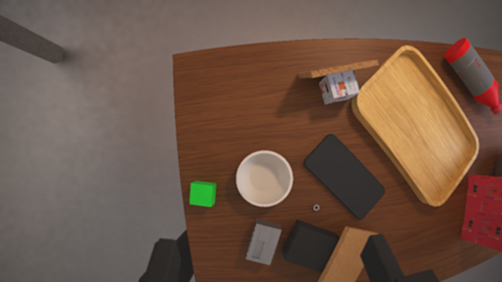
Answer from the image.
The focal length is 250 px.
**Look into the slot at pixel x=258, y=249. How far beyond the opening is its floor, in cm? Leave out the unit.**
0.4

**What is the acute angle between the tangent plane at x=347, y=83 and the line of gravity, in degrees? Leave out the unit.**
90

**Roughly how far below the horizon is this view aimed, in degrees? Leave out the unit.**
87

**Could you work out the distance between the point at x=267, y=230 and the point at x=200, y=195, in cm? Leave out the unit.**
12.4

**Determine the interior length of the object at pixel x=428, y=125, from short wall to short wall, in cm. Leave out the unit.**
26.9

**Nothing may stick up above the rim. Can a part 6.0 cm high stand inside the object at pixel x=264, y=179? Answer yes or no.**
No

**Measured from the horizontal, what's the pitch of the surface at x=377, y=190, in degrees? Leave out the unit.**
0

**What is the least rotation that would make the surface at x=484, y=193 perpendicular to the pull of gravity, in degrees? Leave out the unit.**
80

